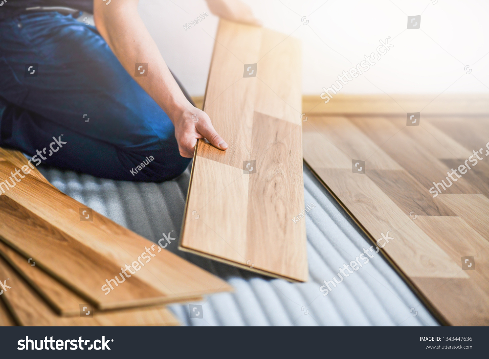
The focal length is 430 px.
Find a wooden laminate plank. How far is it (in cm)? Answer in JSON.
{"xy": [256, 139], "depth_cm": 87.5}
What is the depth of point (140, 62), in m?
0.855
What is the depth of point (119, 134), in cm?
90.3
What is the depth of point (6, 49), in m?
0.910
